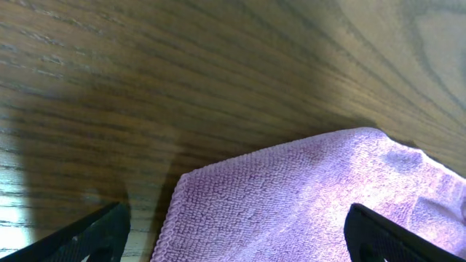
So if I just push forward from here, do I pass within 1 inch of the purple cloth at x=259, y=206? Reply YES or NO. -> YES
